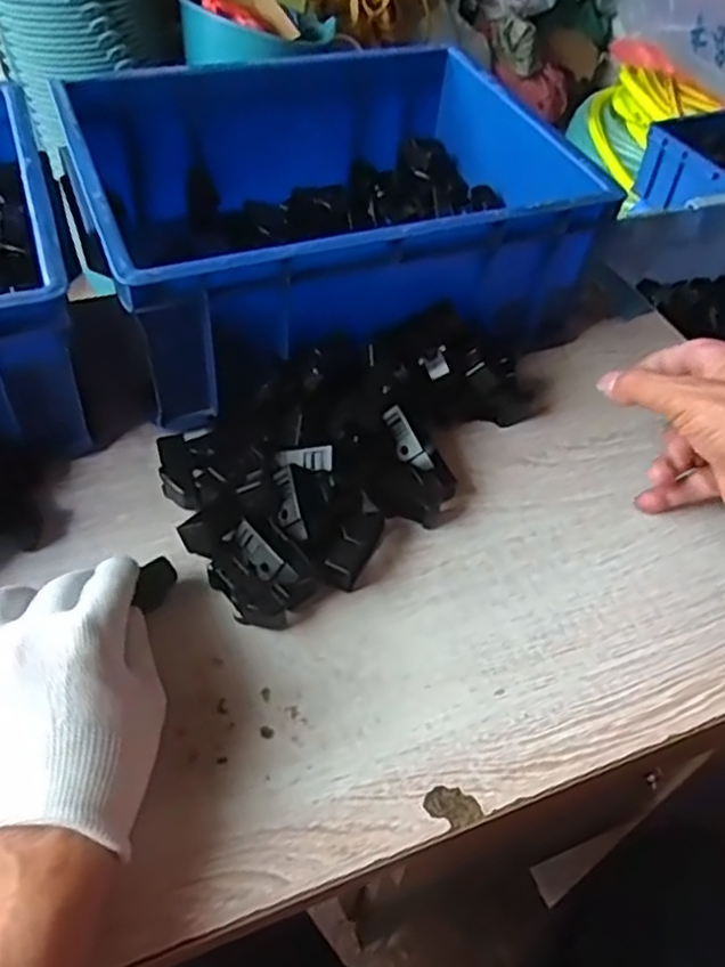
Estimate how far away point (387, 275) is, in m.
0.523
